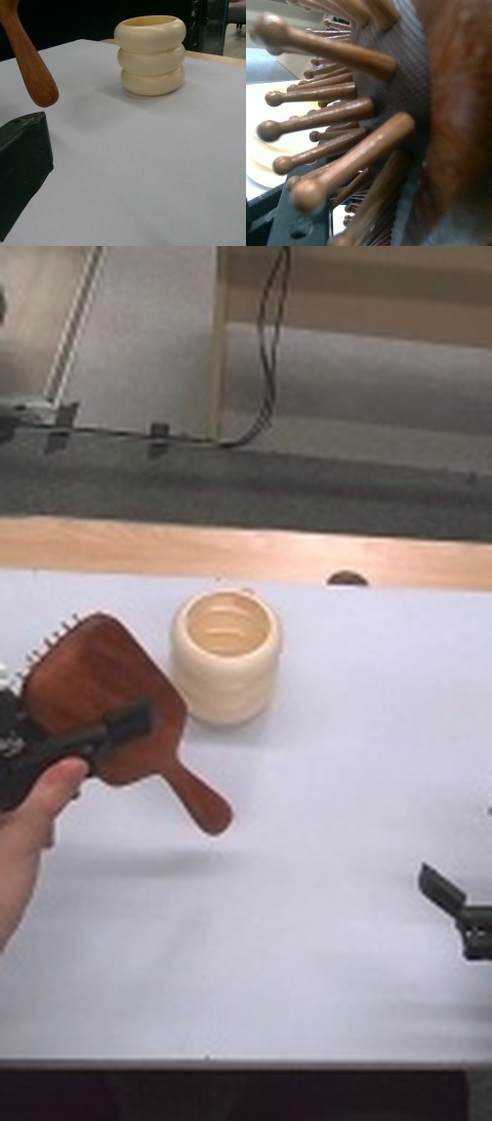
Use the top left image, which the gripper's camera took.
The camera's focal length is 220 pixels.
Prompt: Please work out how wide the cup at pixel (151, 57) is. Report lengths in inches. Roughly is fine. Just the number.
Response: 4

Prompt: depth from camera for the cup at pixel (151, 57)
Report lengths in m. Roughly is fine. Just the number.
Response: 0.30

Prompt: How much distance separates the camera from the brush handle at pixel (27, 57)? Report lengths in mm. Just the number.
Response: 227

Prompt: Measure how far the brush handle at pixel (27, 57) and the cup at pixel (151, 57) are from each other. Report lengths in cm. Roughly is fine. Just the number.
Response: 15

